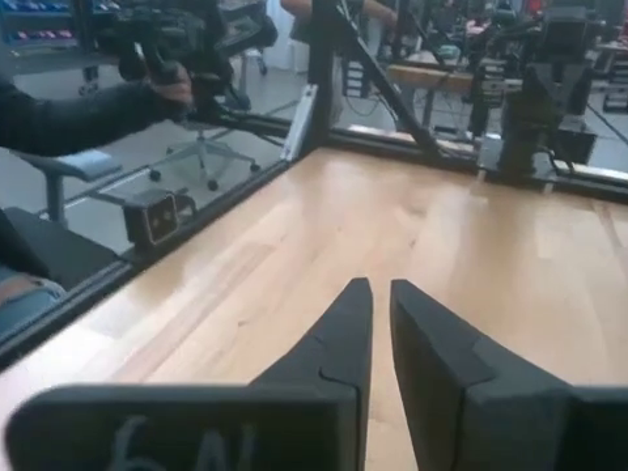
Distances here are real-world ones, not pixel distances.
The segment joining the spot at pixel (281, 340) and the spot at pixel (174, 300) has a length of 10.5cm.
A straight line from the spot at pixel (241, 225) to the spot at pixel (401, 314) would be 42.4cm long.
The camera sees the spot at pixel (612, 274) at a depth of 45.6cm.
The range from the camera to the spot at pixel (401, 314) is 9.1cm.
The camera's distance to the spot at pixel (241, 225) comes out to 50.2cm.
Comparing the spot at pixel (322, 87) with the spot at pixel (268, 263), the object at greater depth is the spot at pixel (322, 87).
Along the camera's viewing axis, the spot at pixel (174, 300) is 37.6cm out.
